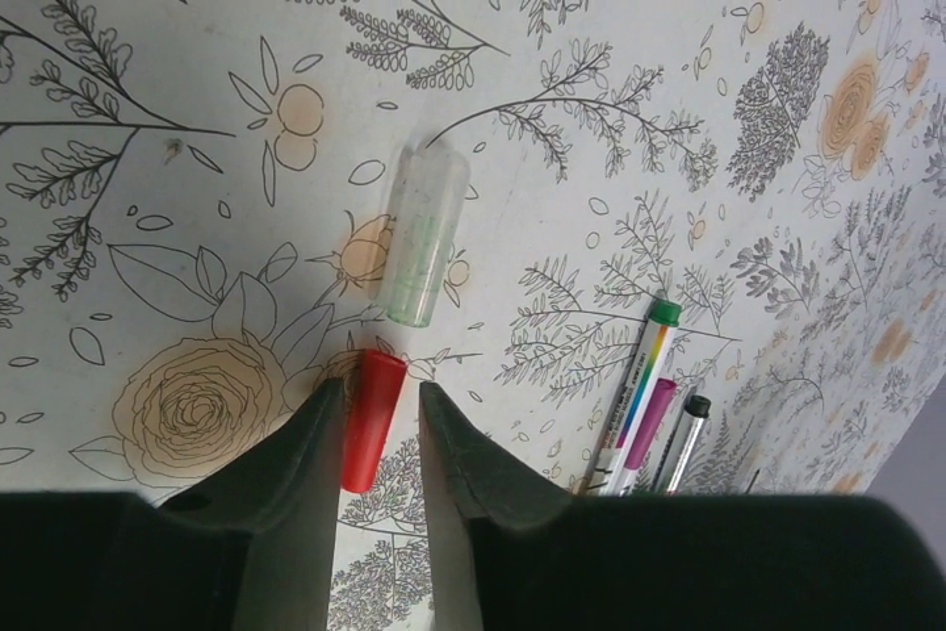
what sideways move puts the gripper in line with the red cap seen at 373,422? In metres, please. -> left by 0.003
